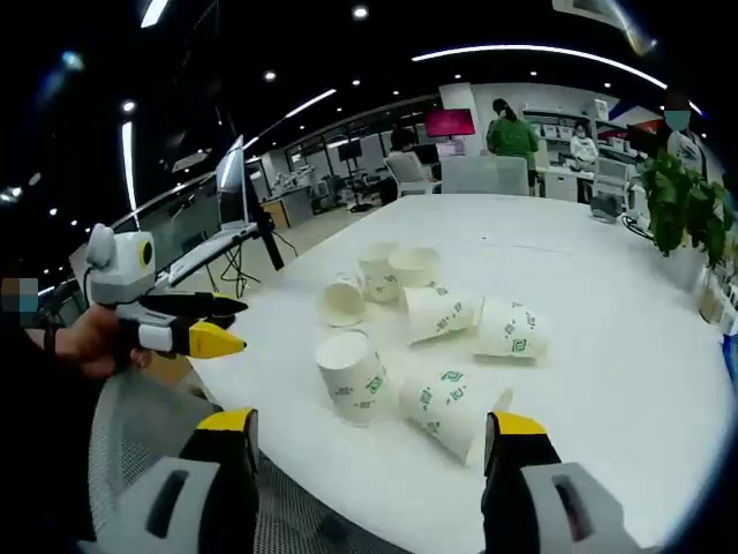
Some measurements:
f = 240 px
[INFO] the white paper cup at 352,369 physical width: 5 cm.
